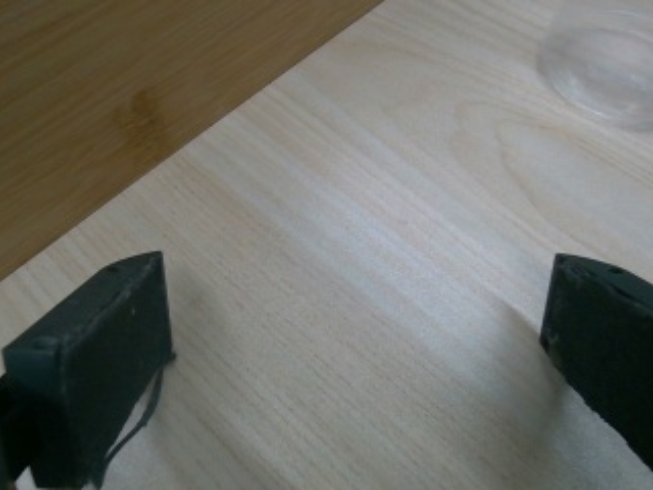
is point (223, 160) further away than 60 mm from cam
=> Yes
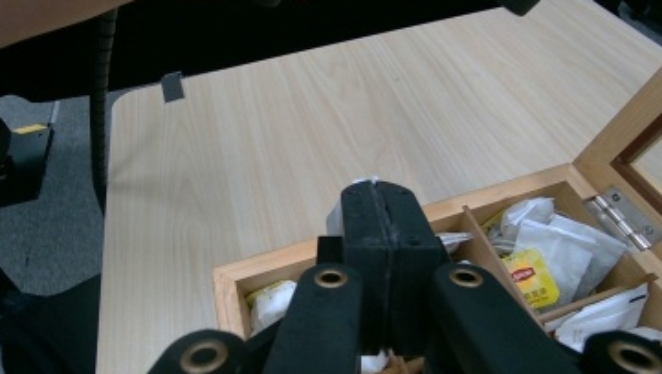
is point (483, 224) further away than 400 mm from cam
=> No
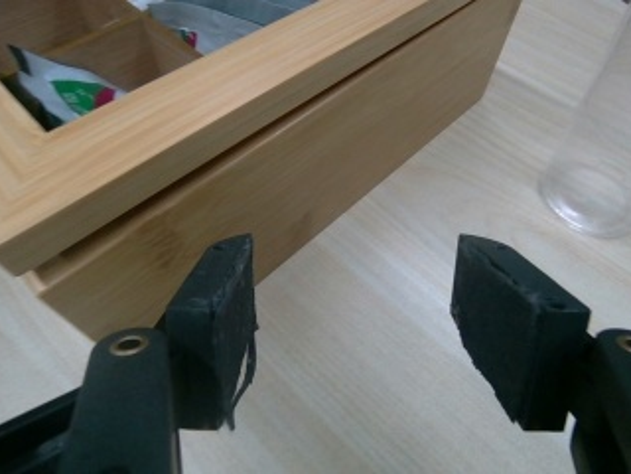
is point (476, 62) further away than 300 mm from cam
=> No
